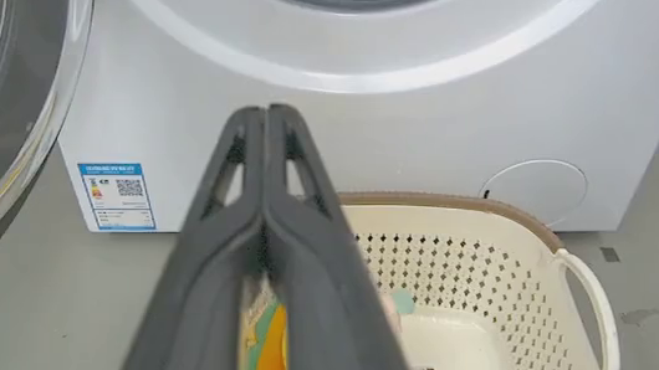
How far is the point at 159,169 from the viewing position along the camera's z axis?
24.63 inches

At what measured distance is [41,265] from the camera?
0.707m

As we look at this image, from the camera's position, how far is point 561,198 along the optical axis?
0.677 m

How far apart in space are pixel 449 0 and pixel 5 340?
1.854 ft

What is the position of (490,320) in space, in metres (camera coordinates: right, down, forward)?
(0.156, 0.133, 0.647)

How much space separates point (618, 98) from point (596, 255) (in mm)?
229

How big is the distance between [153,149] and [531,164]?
38.4 cm

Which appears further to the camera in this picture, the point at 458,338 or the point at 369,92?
the point at 458,338

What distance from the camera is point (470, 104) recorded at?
0.575 metres

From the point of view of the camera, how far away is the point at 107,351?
2.080ft

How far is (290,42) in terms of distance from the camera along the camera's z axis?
0.539 meters

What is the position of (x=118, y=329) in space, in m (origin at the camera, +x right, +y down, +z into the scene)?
(-0.225, 0.152, 0.653)

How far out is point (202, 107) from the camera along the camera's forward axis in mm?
568

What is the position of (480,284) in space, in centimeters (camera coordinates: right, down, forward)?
(14.5, 9.7, 63.7)

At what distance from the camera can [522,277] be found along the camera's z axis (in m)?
0.595

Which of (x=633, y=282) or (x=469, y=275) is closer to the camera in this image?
(x=469, y=275)

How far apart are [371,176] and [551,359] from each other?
0.748 ft

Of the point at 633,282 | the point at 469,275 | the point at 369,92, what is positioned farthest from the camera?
the point at 633,282

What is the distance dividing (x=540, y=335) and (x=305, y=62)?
1.048 ft

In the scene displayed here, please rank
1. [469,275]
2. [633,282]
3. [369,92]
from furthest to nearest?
[633,282] > [469,275] > [369,92]

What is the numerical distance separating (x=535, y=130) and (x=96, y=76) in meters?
0.421

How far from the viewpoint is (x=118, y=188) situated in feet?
2.122
